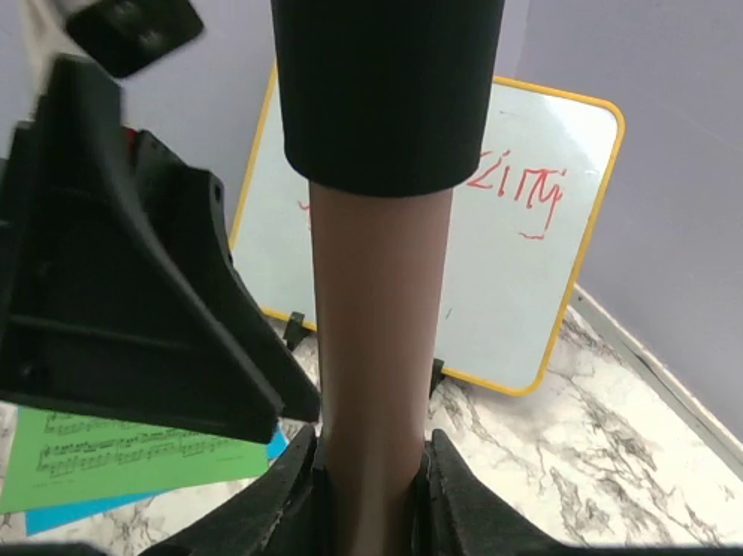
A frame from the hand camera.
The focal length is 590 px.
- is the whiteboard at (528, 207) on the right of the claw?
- Yes.
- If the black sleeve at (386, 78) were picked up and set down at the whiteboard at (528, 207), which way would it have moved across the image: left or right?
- Right.
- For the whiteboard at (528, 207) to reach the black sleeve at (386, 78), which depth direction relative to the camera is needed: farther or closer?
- Closer.
